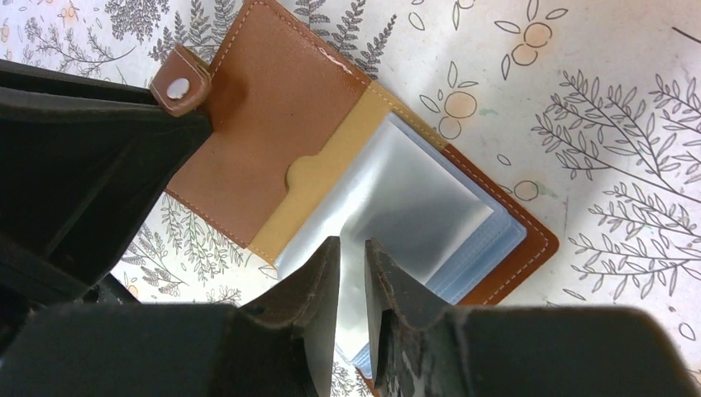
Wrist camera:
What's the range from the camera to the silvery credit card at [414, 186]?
0.145 m
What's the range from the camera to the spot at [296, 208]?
0.171 m
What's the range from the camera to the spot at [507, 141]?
0.139 m
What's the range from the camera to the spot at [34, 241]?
0.104 m
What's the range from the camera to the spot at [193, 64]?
0.134 m
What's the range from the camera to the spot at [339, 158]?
0.160 m
